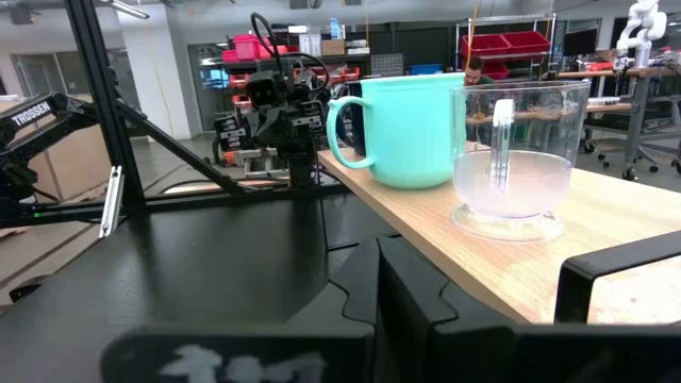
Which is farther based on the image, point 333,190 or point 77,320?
point 333,190

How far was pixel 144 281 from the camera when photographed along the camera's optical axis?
0.47 m

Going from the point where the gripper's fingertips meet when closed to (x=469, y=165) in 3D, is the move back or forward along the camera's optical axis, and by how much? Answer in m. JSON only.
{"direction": "forward", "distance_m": 0.081}

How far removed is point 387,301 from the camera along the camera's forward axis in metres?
0.09

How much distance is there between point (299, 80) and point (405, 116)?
0.43 meters

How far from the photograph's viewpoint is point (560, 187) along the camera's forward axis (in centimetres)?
18.1

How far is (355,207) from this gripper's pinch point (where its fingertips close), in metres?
0.57

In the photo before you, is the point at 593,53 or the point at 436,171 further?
the point at 593,53

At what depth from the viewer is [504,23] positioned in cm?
302.6

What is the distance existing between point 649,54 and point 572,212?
2584mm

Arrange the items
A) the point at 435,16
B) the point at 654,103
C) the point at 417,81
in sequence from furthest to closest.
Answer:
the point at 435,16
the point at 654,103
the point at 417,81

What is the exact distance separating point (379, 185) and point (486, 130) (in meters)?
0.14

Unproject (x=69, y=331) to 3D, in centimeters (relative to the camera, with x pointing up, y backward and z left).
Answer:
(-15.9, -38.9, 31.3)

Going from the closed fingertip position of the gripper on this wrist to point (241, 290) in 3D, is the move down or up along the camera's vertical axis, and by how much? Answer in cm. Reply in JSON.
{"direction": "down", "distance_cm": 10.9}

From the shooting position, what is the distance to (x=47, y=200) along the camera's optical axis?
2.423ft

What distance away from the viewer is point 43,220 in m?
0.70

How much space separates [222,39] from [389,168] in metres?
4.33

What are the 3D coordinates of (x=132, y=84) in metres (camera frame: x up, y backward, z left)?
(1.252, -3.972, 2.463)

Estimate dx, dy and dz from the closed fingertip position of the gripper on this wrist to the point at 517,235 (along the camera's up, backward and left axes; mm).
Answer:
(-5, -80, -85)

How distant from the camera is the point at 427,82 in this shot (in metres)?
0.26

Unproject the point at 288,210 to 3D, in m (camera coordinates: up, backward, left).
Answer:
(-0.036, -0.688, 0.110)

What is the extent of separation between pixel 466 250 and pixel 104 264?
0.56 metres

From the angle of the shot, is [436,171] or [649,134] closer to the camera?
[436,171]

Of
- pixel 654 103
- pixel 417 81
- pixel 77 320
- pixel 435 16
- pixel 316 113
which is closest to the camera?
pixel 417 81

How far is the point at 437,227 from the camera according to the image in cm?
21.6

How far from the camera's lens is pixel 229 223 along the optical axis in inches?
25.41

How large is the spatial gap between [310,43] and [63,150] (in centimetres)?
273.3
